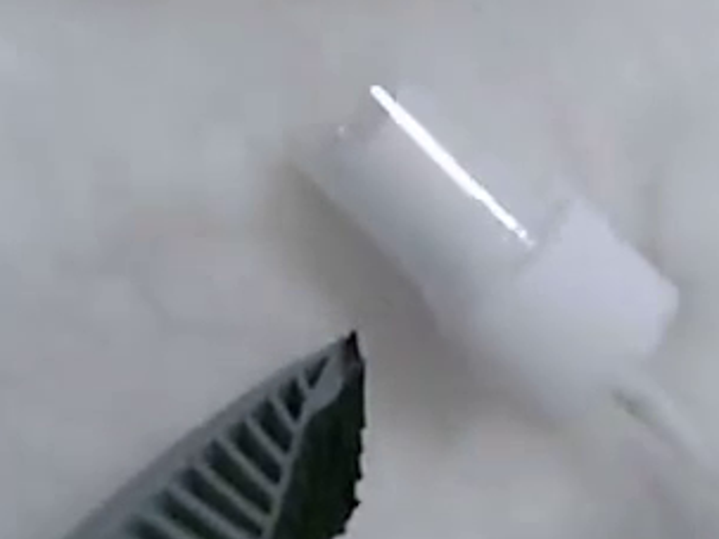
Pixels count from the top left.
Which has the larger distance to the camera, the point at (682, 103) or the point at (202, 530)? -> the point at (682, 103)
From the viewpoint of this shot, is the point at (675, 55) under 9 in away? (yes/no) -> yes
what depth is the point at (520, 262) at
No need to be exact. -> 5 in
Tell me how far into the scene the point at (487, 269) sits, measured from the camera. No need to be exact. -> 5 in
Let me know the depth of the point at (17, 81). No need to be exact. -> 5 in
